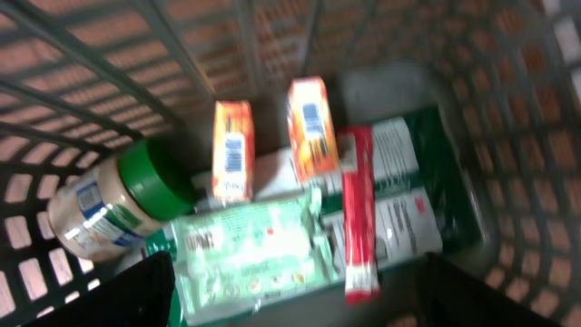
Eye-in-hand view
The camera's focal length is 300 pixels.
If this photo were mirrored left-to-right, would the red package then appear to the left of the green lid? yes
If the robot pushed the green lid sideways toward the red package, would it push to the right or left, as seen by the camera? right
